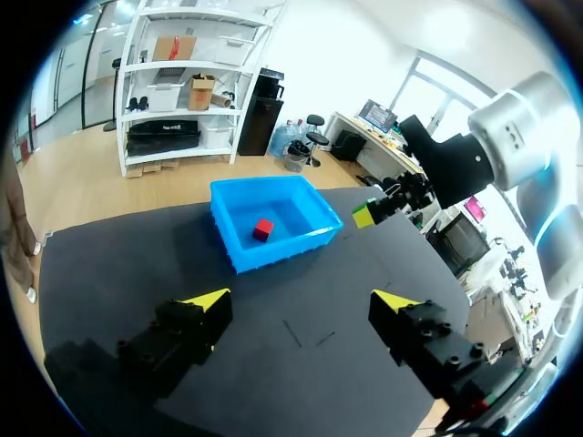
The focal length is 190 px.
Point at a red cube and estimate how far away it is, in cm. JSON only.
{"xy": [262, 229], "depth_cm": 34.7}
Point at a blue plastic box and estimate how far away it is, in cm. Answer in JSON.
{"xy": [273, 257], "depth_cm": 32.5}
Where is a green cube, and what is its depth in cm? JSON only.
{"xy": [364, 215], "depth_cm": 21.8}
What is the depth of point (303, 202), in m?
0.46
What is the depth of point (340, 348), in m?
0.27
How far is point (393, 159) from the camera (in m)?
2.59
